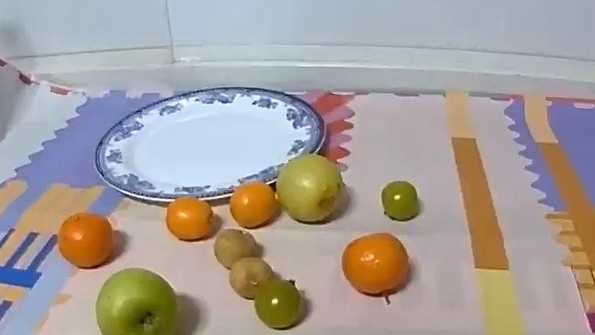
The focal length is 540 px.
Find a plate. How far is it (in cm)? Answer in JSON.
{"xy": [201, 144], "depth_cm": 51.7}
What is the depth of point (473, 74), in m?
0.552
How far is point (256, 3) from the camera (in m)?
0.561
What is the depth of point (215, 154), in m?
0.497
